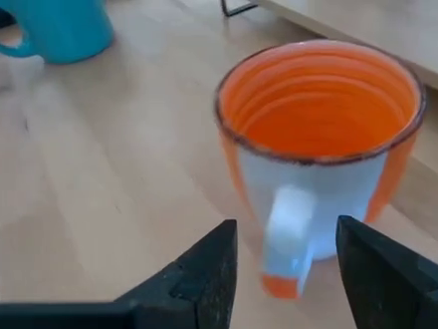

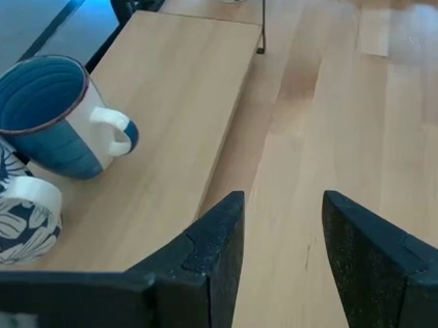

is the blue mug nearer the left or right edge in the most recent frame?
left
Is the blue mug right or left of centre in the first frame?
left
